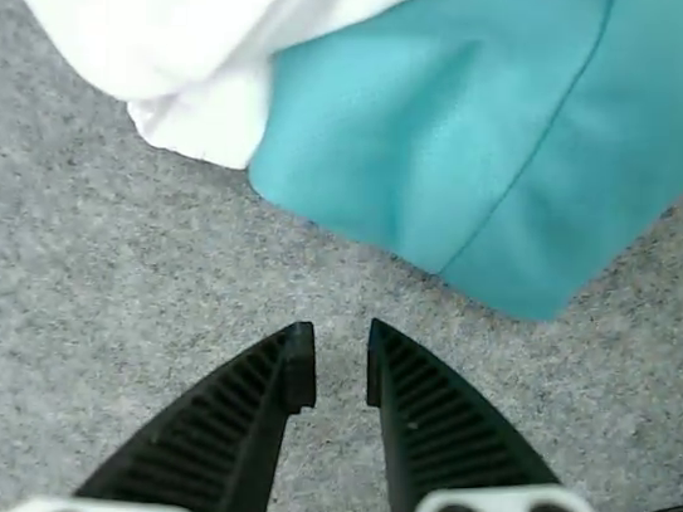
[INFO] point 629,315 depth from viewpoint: 0.18 meters
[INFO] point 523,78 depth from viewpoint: 0.11 meters
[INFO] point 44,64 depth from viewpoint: 0.15 meters
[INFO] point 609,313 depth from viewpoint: 0.18 meters
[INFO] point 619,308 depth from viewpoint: 0.18 meters
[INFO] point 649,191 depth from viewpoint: 0.11 meters
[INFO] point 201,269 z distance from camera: 0.17 meters
